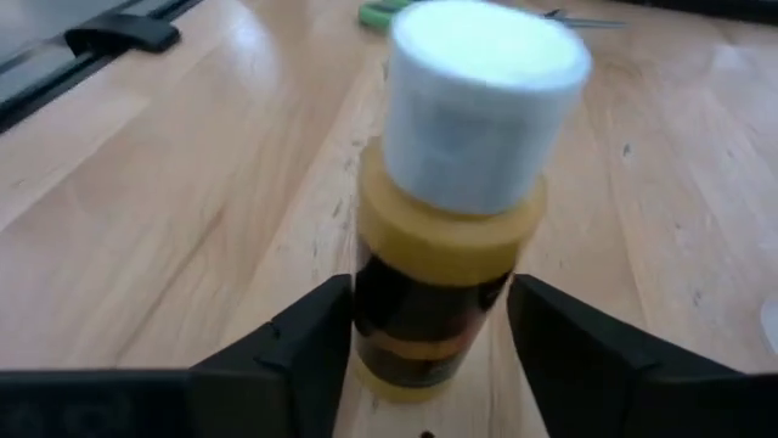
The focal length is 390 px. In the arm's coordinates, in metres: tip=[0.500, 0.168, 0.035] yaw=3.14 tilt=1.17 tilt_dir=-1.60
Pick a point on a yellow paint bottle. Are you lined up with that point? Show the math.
Yellow paint bottle: at (449, 208)
Where the gripper would land if lowered straight down: (418, 336)
Error right in the image ≈ -0.005 m, after correcting for the viewing angle (in raw pixels, the point is right of the landing spot)
Error up in the image ≈ -0.023 m, after correcting for the viewing angle (in raw pixels, the point is above the landing spot)
Image right, in the arm's axes = (cos(yaw), sin(yaw)) = (cos(3.14), sin(3.14)) = (-1.000, 0.002)
Image up, in the arm's axes = (-sin(yaw), cos(yaw)) = (-0.002, -1.000)
Move = error right · image right + error up · image up = -0.005 · (-1.000, 0.002) + (-0.023) · (-0.002, -1.000) = (0.005, 0.023) m
New position = tip + move = (0.500, 0.168) + (0.005, 0.023) = (0.505, 0.191) m
Distance to move = √(0.005² + 0.023²) = 0.024 m
Lined up (within 0.02 m)? 0.024 ≥ 0.02, so no
